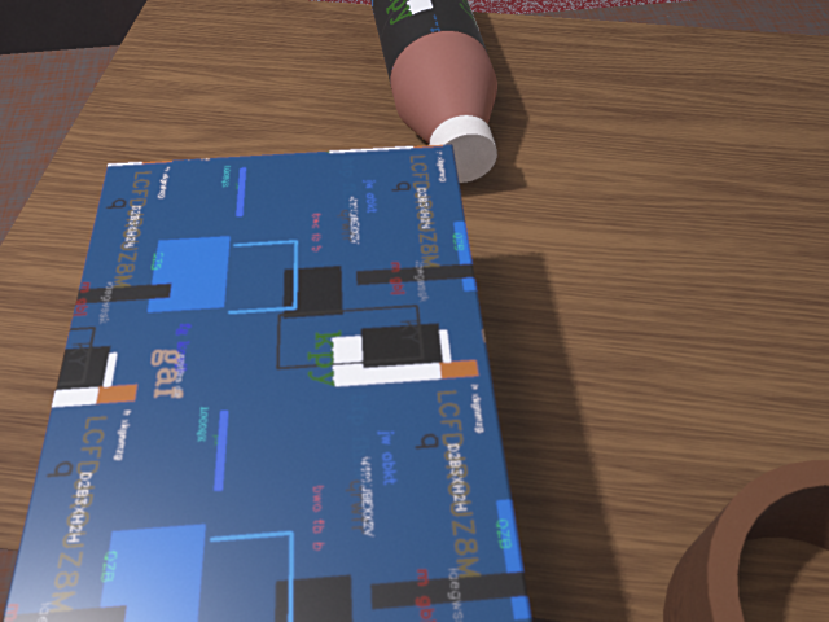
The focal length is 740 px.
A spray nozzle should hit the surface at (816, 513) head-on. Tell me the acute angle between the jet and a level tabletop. 0 deg.
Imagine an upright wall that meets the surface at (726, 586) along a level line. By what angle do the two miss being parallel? 90 deg.
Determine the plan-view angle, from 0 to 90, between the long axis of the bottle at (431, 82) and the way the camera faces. 9 deg.
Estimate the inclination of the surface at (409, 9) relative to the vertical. 63 deg.
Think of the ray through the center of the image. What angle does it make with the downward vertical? 36 deg.
